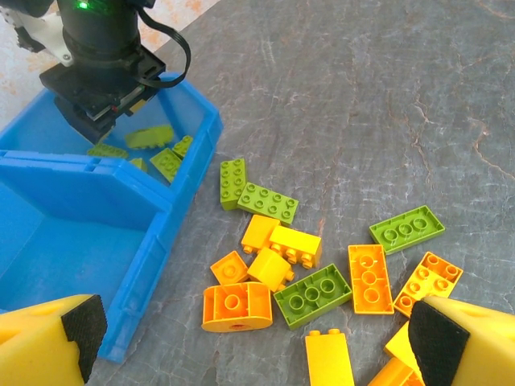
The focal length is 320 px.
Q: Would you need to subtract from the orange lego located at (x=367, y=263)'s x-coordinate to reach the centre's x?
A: yes
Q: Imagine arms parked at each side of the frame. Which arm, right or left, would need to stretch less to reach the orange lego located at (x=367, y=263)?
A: right
